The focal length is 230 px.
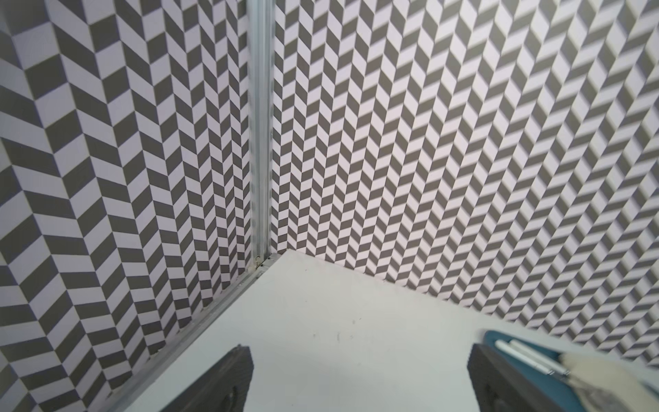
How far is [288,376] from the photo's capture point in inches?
12.50

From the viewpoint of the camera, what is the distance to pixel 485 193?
17.21 inches

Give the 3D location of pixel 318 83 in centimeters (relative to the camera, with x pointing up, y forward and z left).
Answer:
(22.1, 42.8, 3.3)

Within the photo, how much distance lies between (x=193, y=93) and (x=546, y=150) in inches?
21.99

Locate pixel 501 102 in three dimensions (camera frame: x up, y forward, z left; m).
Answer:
(0.165, 0.376, -0.269)

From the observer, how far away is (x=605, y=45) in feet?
1.05

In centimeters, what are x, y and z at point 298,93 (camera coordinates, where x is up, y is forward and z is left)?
(21.1, 44.4, 7.2)

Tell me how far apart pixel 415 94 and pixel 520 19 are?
0.16m

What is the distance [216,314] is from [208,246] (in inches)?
4.49

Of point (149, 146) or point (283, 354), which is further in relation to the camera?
point (283, 354)

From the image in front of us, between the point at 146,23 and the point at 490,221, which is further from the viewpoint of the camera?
the point at 490,221

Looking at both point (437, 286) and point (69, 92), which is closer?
point (69, 92)

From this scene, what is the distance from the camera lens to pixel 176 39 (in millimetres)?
279

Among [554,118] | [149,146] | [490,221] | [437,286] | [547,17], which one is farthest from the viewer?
[437,286]

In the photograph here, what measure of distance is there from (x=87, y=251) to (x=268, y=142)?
324mm

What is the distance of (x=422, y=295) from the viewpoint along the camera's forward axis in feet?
1.67

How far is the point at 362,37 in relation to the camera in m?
0.38

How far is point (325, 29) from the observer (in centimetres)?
38.9

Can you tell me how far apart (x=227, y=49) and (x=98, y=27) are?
0.18 metres

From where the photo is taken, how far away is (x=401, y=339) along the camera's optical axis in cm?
40.3

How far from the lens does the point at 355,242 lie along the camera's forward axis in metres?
0.54

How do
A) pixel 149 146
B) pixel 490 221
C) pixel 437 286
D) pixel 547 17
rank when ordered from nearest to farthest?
pixel 149 146, pixel 547 17, pixel 490 221, pixel 437 286

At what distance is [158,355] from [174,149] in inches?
11.36
